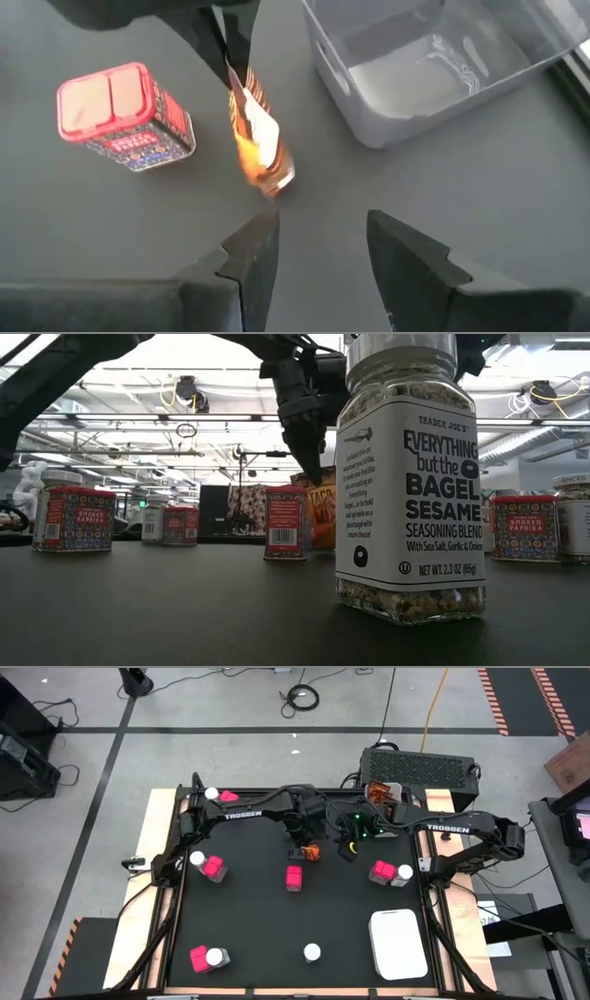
Project the fingertip-to-sachet at (258,147) vector onto the approach axis: how long is it?
A: 6.6 inches
B: 12.4 inches
C: 23.4 inches
D: 3.5 inches
Answer:
D: 3.5 inches
Please give the horizontal and the vertical move that line up the jaws with the sachet at (258,147).
A: 1.4 inches right and 0.0 inches up
B: 1.4 inches left and 0.0 inches up
Answer:
B: 1.4 inches left and 0.0 inches up
